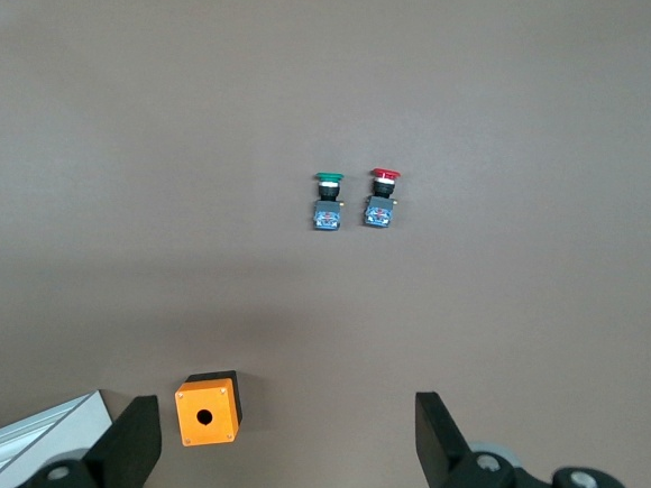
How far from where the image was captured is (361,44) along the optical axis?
599 mm

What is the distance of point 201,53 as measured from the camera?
0.60m

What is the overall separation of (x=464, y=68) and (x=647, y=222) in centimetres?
34.0

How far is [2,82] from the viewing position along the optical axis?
23.93 inches

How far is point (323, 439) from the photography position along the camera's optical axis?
65.6 centimetres

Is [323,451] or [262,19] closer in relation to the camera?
[262,19]

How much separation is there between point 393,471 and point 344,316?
253mm

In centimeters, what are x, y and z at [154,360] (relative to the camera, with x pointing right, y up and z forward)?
(-25.7, -17.6, 64.5)

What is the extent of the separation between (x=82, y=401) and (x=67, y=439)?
3.06 inches

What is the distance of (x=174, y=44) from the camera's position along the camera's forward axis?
0.60m

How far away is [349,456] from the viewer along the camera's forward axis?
2.158ft

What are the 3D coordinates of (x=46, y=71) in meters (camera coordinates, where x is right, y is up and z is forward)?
(-0.398, 0.247, 0.606)

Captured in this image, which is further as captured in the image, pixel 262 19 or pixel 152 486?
pixel 152 486

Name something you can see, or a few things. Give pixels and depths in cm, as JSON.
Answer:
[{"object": "orange box", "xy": [207, 412], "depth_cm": 59.5}]

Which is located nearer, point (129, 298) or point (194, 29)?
point (194, 29)

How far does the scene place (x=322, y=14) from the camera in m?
0.59

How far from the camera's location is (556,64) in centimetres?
59.9

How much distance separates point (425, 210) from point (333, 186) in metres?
0.14
